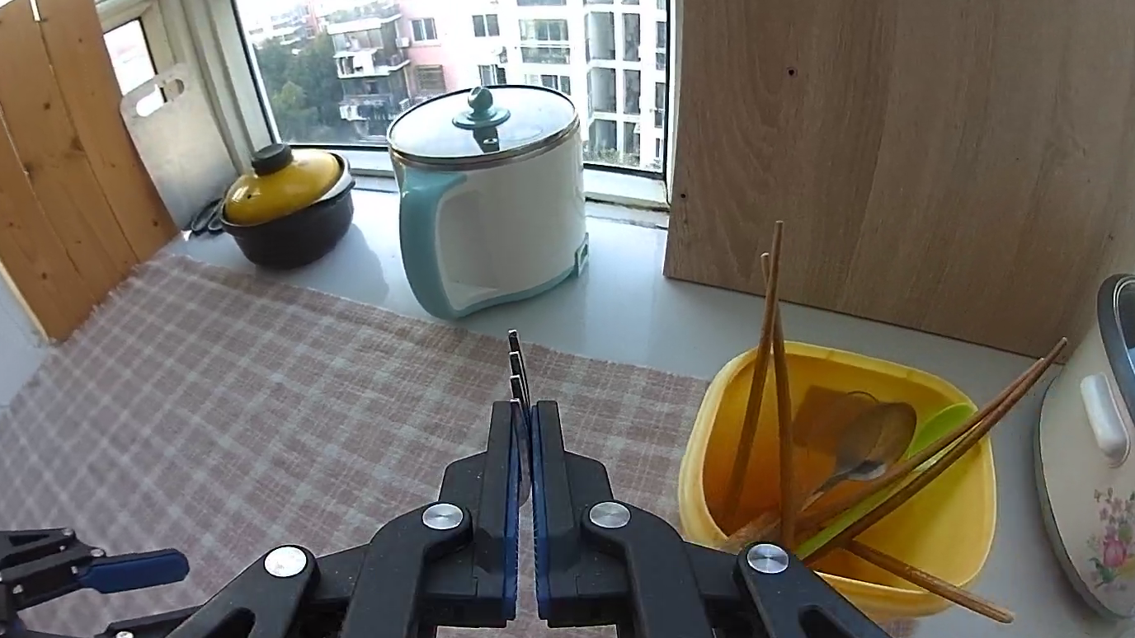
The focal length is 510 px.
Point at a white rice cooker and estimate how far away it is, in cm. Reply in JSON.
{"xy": [490, 166], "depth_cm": 36.7}
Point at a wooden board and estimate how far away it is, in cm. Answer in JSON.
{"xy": [925, 77], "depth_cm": 27.6}
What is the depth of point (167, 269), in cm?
56.8
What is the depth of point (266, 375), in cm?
41.6
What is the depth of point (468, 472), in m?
0.10
